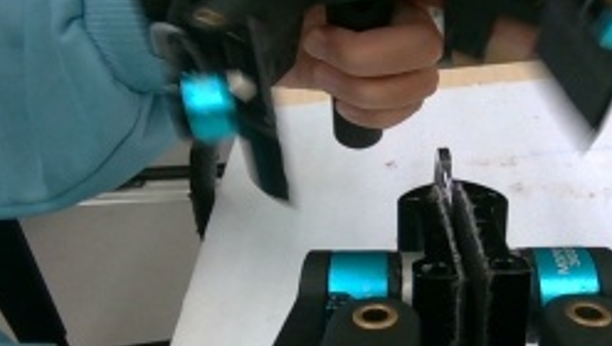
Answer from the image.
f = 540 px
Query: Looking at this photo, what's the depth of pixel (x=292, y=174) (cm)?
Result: 46.8 centimeters.
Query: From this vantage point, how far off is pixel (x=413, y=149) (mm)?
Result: 467 millimeters.
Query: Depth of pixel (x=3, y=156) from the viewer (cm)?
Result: 34.0 centimeters.
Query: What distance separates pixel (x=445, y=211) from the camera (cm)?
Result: 10.1 centimeters.
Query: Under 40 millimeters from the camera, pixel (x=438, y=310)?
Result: No.
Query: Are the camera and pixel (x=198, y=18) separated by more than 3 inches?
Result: Yes.
